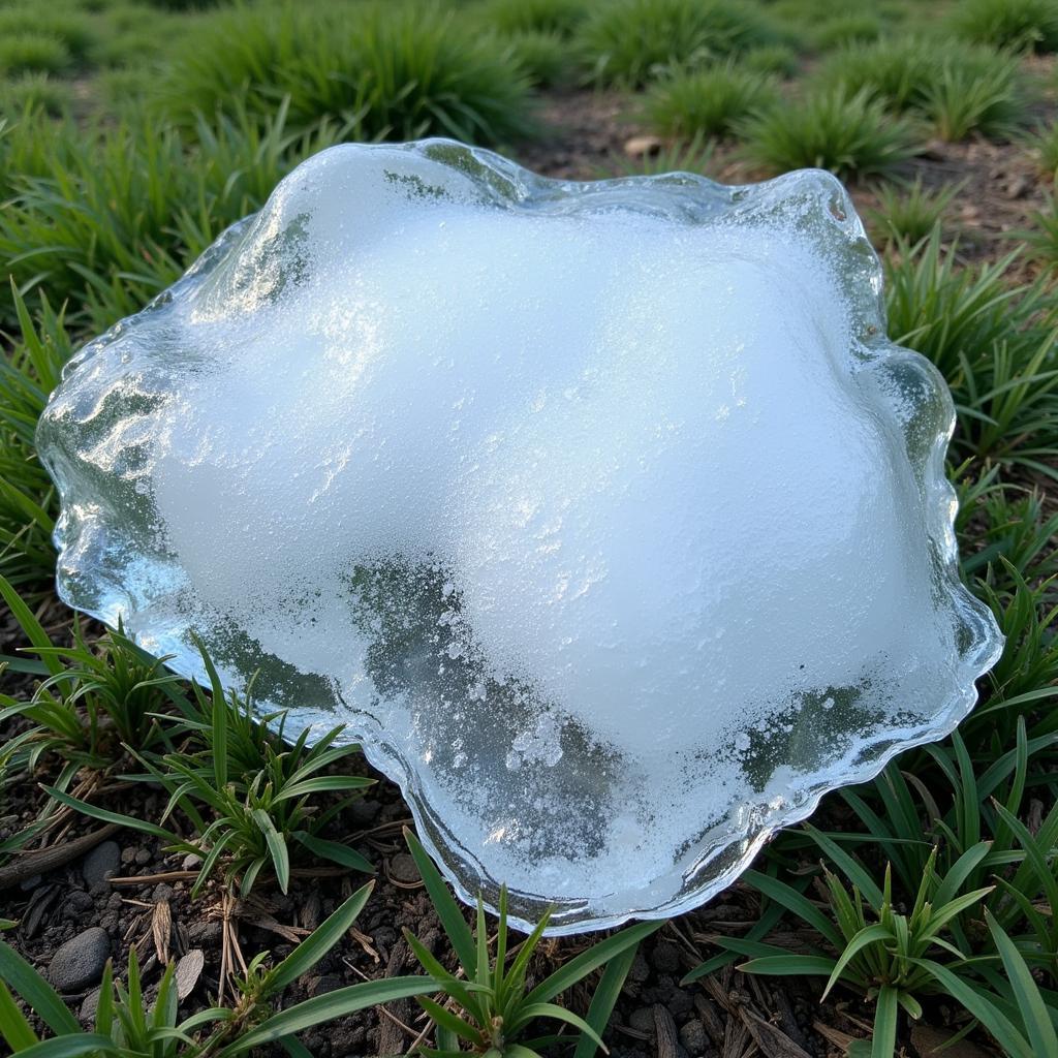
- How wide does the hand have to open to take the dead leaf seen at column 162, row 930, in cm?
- Roughly 1.0 centimetres.
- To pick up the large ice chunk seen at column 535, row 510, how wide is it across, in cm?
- Roughly 45.4 centimetres.
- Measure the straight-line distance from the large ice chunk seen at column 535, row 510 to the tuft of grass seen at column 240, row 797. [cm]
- ~20.2 centimetres
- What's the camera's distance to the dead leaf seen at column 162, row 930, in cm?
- Depth: 63.6 centimetres.
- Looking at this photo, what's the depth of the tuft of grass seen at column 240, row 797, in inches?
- 25.7 inches.
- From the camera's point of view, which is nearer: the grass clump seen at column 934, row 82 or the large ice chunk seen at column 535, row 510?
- The large ice chunk is nearer.
